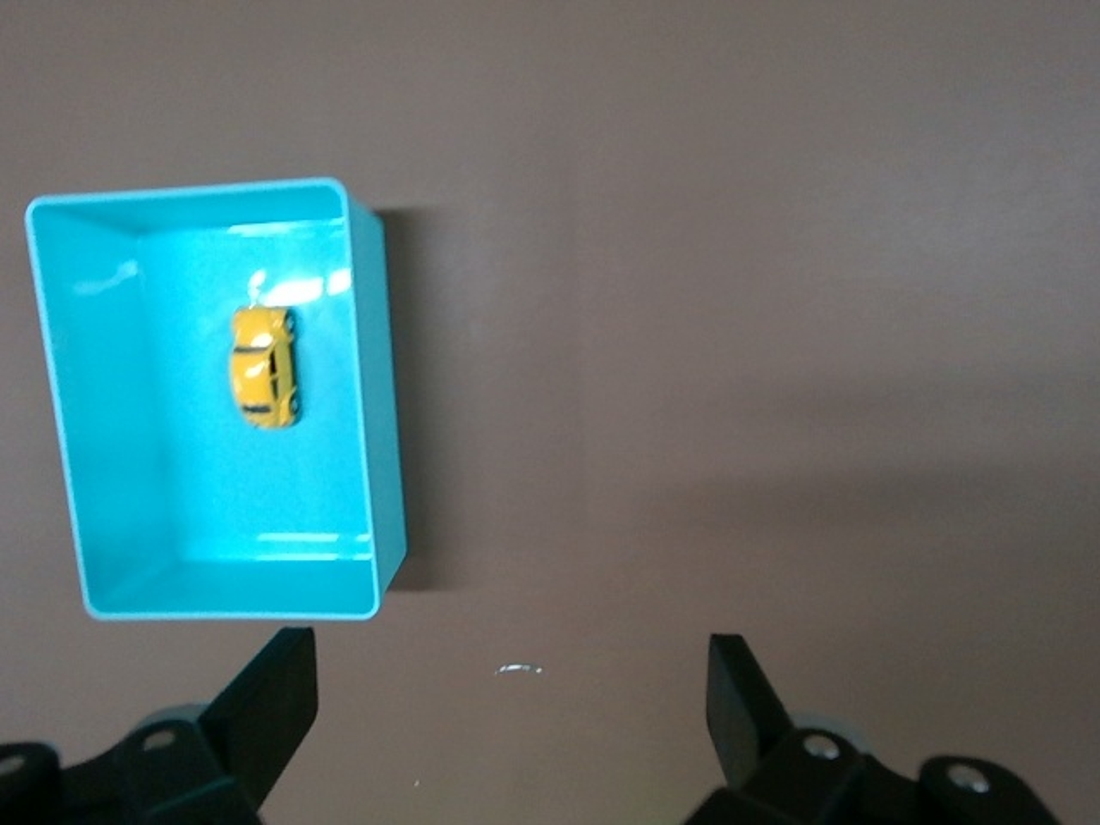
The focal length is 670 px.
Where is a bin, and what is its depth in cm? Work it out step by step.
Pixel: (387, 432)
Opposite edges: (58, 419), (394, 394)
Apparent size = √((394 - 58)² + (419 - 394)²) = 337 px
True size ≈ 25.5 cm
Distance from the camera = focal length × true size / apparent size = 670 × 25.5 / 337 = 50.7 cm
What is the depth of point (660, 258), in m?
0.545
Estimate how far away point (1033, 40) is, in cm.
50.0
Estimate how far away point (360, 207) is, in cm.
49.5
